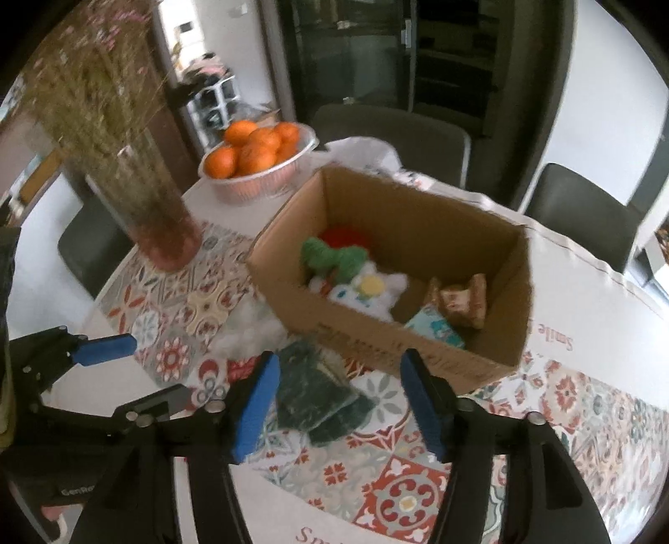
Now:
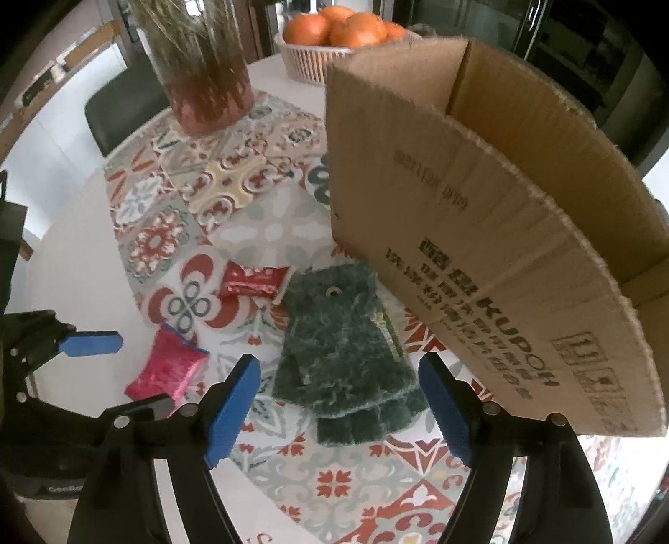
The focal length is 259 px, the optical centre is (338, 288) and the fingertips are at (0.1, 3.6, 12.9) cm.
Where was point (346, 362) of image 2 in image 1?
[311, 394]
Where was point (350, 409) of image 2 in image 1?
[321, 419]
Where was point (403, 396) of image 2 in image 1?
[351, 404]
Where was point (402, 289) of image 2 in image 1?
[337, 344]
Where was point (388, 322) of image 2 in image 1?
[327, 366]
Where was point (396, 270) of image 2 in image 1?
[330, 335]
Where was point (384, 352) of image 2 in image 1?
[330, 383]
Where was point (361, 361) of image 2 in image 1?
[319, 391]
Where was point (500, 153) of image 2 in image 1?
[362, 247]
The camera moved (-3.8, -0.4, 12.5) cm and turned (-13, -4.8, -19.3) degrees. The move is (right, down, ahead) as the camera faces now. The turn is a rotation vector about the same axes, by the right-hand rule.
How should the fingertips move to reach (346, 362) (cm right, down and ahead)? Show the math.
In image 1: (311, 394)
Lens distortion: too large to triangulate
Depth by eye ≈ 15.2 cm
Right of the camera ≈ 0.5 cm
Down from the camera ≈ 4.5 cm
Offset = (right, down, depth) − fingertips = (0.5, 4.5, 15.2) − (0.1, 3.6, 12.9) = (0.4, 0.9, 2.3) cm
Would closing now pinch that exact spot? no
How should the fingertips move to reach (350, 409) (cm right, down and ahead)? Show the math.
In image 1: (321, 419)
Lens distortion: too large to triangulate
Depth by eye ≈ 14.2 cm
Right of the camera ≈ 0.7 cm
Down from the camera ≈ 7.2 cm
Offset = (right, down, depth) − fingertips = (0.7, 7.2, 14.2) − (0.1, 3.6, 12.9) = (0.6, 3.6, 1.3) cm
Would closing now pinch that exact spot? no
